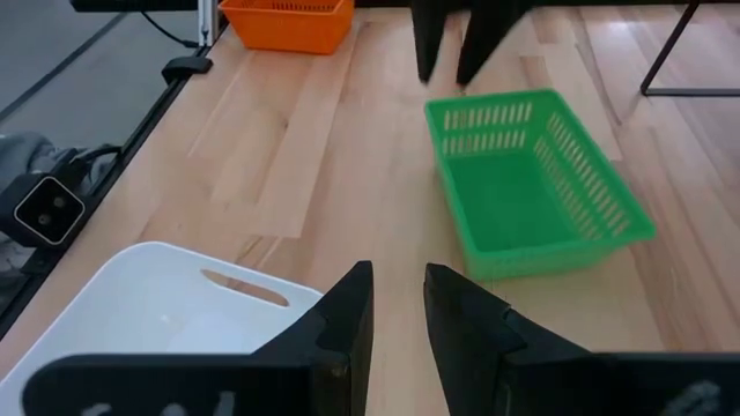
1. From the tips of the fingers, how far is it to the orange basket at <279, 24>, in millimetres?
439 mm
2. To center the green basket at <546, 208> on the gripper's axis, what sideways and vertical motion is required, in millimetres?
133 mm to the right; 50 mm down
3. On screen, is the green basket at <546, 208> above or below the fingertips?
above
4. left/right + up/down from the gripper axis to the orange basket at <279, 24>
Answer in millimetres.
121 mm to the left; 108 mm up
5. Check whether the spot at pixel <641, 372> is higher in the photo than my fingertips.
no
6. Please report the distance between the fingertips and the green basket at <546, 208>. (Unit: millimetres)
238 mm
